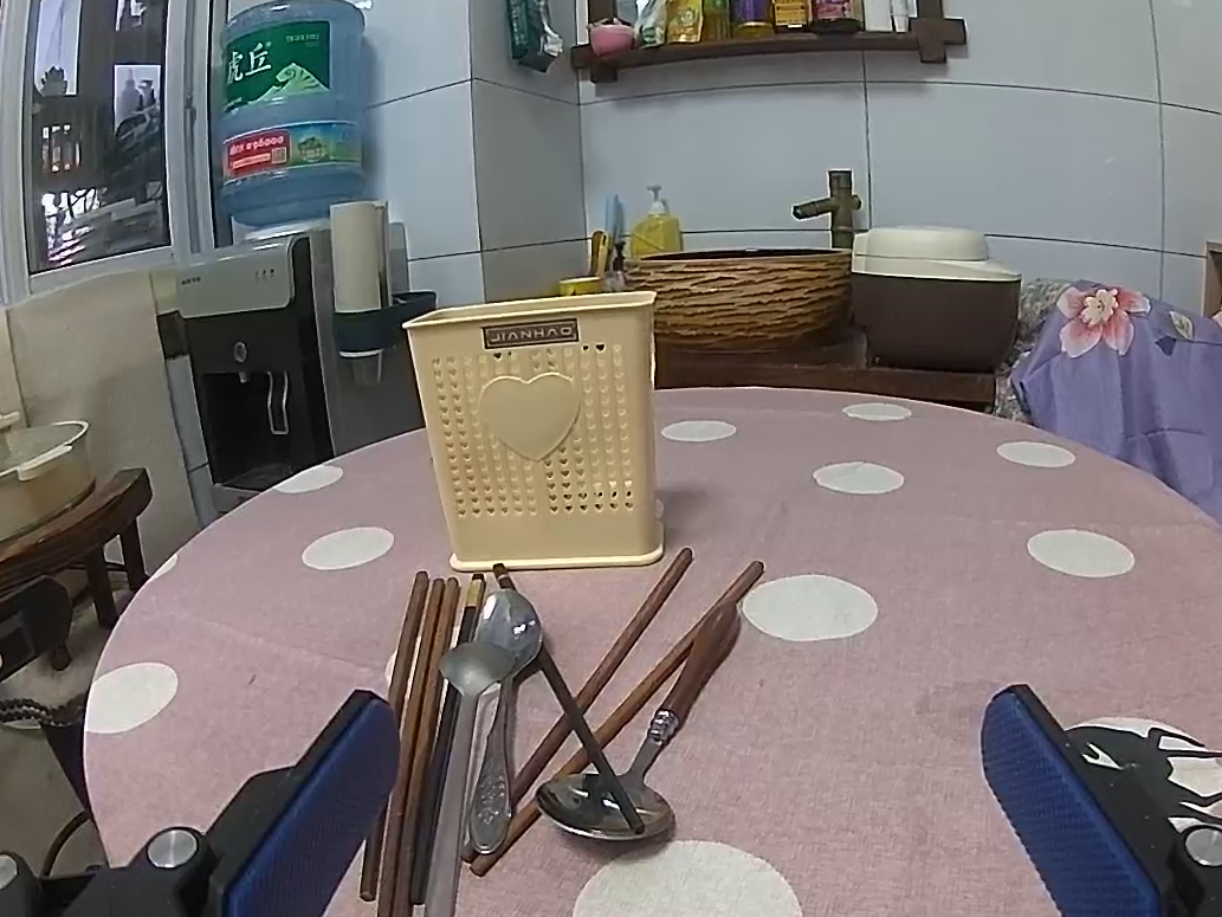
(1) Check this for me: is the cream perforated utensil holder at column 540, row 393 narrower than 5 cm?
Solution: No.
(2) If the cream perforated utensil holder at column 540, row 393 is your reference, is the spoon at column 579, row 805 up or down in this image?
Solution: Down.
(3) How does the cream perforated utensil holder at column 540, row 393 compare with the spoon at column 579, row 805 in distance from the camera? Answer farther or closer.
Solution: Farther.
